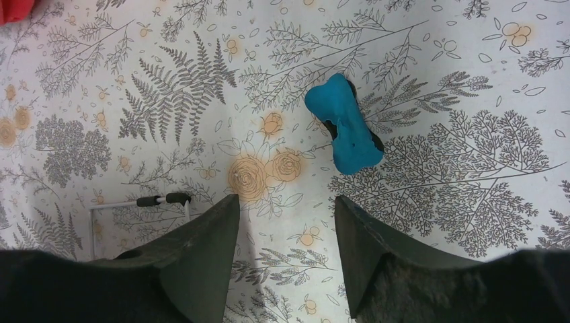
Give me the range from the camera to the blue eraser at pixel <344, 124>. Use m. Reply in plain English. Close to 0.213 m.
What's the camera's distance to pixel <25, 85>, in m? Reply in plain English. Around 0.368 m.
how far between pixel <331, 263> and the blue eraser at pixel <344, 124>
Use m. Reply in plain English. Looks like 0.120 m.
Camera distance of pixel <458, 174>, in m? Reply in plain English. 0.212 m.
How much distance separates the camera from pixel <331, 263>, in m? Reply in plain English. About 0.251 m.
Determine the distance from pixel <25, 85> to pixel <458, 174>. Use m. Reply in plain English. Looks like 0.496 m.
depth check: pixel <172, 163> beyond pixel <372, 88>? yep
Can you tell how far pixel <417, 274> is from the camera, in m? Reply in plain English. Looks like 0.052 m.
